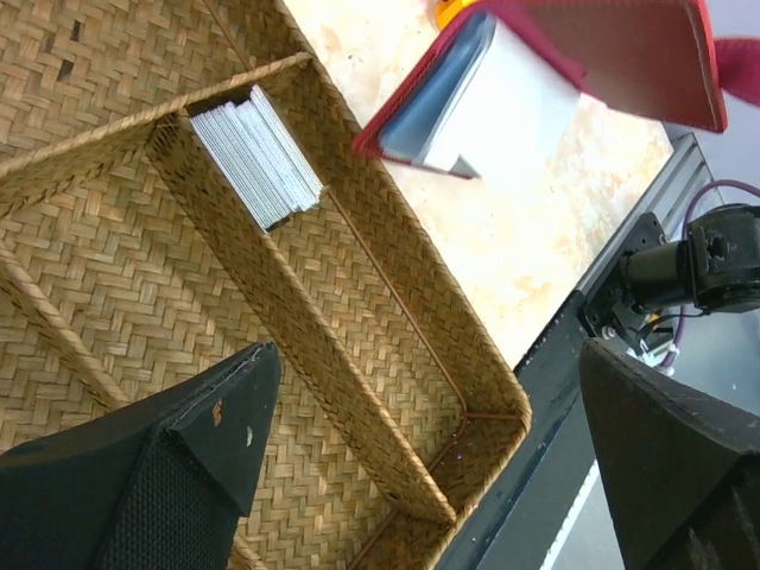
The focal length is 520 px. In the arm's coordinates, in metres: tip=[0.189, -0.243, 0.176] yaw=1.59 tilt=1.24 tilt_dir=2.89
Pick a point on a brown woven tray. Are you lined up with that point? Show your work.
Brown woven tray: pixel (102, 272)
Going straight down, the gripper lands at: (242, 386)
Offset right in the picture ~ -0.072 m
Offset up in the picture ~ 0.049 m
Picture right, in the arm's axes = (cos(yaw), sin(yaw)) = (cos(1.59), sin(1.59)) = (-0.019, 1.000)
Picture up, in the arm's axes = (-sin(yaw), cos(yaw)) = (-1.000, -0.019)
Move = offset right * picture right + offset up * picture up = -0.072 * (-0.019, 1.000) + 0.049 * (-1.000, -0.019) = (-0.048, -0.073) m
Target = tip + move = (0.189, -0.243) + (-0.048, -0.073) = (0.141, -0.316) m
Length of the move = sqrt((-0.048)**2 + (-0.073)**2) = 0.087 m
Lined up (within 0.02 m)? 0.087 >= 0.02, so no
